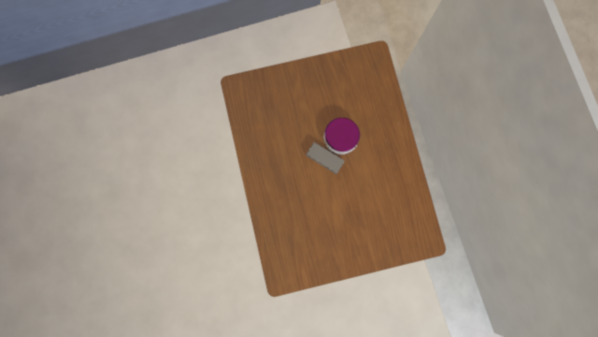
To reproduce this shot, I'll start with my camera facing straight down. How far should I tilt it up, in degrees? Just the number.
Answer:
10
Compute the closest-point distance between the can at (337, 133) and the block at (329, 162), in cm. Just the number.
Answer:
0.7
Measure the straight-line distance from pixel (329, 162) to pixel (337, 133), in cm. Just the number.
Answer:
7.2
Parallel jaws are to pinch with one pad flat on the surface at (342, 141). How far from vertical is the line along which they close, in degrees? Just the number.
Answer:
0
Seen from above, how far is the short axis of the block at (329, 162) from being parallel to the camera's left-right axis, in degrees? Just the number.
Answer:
59
